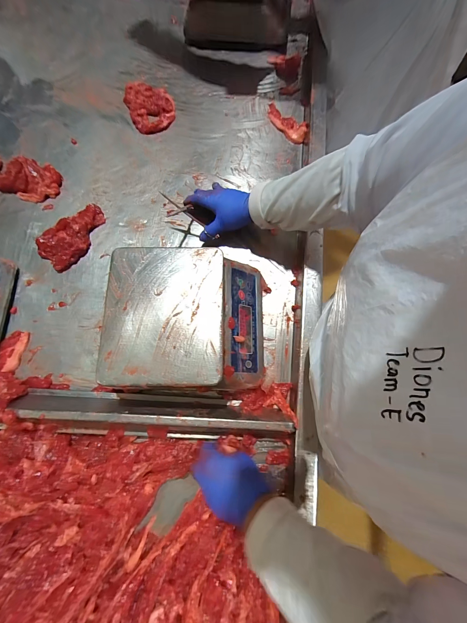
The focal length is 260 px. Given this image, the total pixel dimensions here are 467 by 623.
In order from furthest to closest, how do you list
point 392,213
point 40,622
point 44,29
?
point 44,29 → point 40,622 → point 392,213

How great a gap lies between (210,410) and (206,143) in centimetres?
61.2

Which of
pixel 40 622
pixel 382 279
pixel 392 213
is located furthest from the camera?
pixel 40 622

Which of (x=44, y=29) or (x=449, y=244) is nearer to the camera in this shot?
(x=449, y=244)

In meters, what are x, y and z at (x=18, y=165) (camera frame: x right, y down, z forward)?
(-0.468, -0.318, 0.573)

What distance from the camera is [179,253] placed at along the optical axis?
44.0 centimetres

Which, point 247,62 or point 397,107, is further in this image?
point 397,107

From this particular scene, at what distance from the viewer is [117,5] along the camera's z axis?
735 millimetres

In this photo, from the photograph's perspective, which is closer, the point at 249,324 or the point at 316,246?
the point at 249,324

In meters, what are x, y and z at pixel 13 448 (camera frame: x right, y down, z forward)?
(-0.371, 0.231, 0.435)

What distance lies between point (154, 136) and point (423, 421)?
76.4cm

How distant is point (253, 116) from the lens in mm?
659

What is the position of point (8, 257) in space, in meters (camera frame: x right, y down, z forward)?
(-0.491, -0.118, 0.570)

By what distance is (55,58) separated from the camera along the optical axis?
2.313 feet

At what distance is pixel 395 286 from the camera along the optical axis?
0.219 meters

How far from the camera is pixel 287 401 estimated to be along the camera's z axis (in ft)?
1.581

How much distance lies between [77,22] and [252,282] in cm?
87.2

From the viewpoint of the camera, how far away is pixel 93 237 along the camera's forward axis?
0.579 m

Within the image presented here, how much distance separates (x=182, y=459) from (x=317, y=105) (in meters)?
0.821

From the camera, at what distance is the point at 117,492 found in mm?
427

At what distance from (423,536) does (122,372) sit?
1.196ft

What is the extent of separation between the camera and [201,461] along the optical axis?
16.19 inches

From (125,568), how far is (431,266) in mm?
594
